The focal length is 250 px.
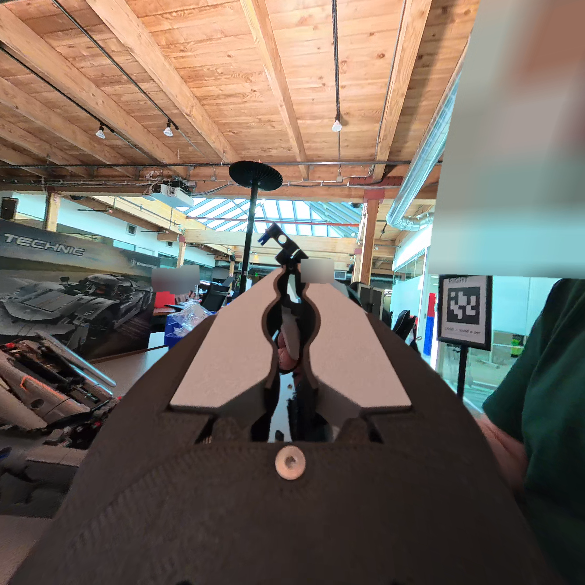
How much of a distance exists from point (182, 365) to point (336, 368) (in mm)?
46

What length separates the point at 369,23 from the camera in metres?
2.154

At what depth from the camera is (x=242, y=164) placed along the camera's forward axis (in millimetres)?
1725

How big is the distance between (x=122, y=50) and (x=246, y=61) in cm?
137.3

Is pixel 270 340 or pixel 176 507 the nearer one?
pixel 176 507

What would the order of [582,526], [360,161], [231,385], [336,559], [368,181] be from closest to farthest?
[336,559], [231,385], [582,526], [360,161], [368,181]

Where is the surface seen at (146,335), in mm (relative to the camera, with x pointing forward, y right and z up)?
(695, -414, -120)

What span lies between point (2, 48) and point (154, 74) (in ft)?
6.056

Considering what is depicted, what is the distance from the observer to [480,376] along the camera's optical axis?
12.142 ft

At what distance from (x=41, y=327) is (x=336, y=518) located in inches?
25.05

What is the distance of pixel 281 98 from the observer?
2.743m

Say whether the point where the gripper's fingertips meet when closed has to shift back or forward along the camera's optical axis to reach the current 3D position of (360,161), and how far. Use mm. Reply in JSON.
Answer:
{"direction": "forward", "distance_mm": 3519}

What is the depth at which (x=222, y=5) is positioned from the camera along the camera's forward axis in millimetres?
2138

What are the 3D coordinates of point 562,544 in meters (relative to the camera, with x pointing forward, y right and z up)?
(0.215, 0.237, -0.221)

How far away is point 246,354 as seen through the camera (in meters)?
0.078

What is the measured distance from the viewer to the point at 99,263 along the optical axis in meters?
0.547

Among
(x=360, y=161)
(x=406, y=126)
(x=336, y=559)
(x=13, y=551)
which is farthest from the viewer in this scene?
(x=360, y=161)

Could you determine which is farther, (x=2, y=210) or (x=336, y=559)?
(x=2, y=210)

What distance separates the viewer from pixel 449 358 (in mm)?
4005

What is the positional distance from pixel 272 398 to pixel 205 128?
170.16 inches

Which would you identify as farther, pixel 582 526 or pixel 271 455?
pixel 582 526

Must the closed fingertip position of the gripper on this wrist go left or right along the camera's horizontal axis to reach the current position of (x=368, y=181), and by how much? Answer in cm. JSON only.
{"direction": "right", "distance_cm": 134.1}

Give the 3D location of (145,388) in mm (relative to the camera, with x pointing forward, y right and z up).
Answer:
(68, -41, -27)

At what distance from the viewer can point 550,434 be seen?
25.2 cm

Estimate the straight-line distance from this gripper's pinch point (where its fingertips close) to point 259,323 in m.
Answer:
0.068

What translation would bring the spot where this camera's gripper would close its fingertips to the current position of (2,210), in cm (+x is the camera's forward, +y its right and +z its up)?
(317.9, -393.1, 110.3)

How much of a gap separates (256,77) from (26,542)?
12.189 feet
